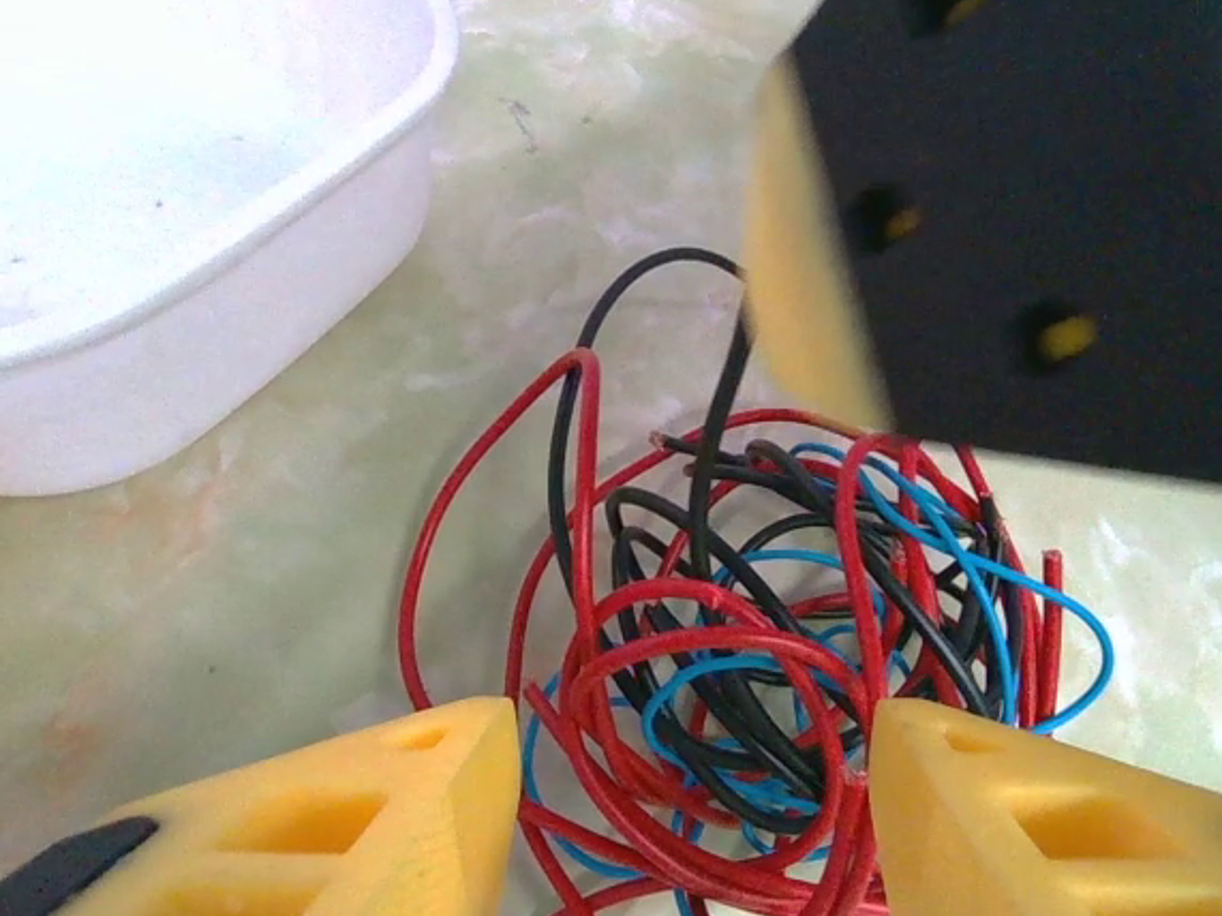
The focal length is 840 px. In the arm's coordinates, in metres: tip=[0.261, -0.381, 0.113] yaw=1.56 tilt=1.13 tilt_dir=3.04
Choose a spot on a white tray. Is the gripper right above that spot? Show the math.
White tray: at (225, 78)
Where the gripper would land: (624, 803)
Gap right in the picture ≈ -0.134 m
Gap up in the picture ≈ 0.206 m
Picture right, in the arm's axes = (cos(yaw), sin(yaw)) = (cos(1.56), sin(1.56)) = (0.011, 1.000)
Picture up, in the arm's axes = (-sin(yaw), cos(yaw)) = (-1.000, 0.011)
Move = gap right × picture right + gap up × picture up = -0.134 × (0.011, 1.000) + 0.206 × (-1.000, 0.011) = (-0.207, -0.132) m
New position = tip + move = (0.261, -0.381) + (-0.207, -0.132) = (0.054, -0.513) m
Length of the move = √((-0.207)² + (-0.132)²) = 0.246 m
Lined up (within 0.02 m)? 0.246 ≥ 0.02, so no
